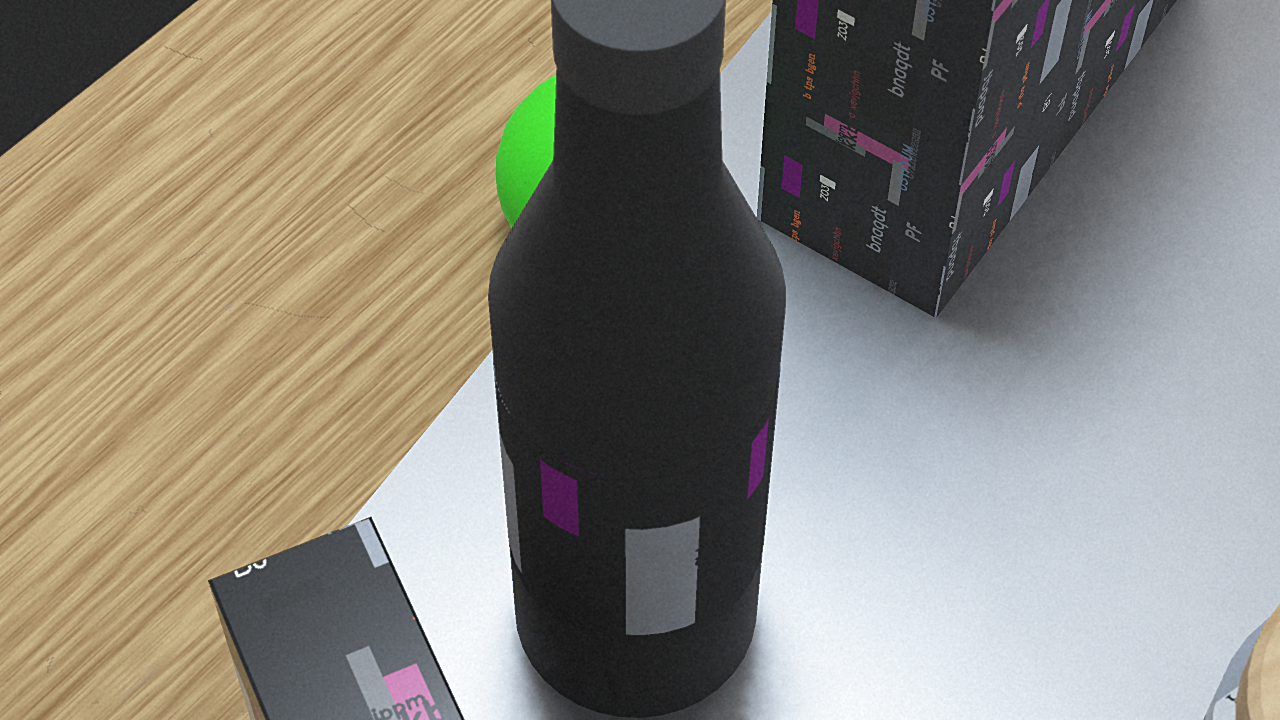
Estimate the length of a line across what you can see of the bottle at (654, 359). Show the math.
Real size ≈ 5.7 cm
Opposite edges: (493, 359), (780, 359)
Size in pixels = 780 - 493 = 287 px
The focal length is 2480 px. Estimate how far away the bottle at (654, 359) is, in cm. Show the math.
Distance from the camera = focal length · real size / size in pixels = 2480 · 5.7 / 287 = 49.3 cm
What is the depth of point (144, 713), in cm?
59.8
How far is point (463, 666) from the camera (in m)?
0.605
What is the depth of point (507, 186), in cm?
63.8
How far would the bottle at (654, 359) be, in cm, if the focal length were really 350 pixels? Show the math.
Distance from the camera = focal length · real size / size in pixels = 350 · 5.7 / 287 = 7.0 cm
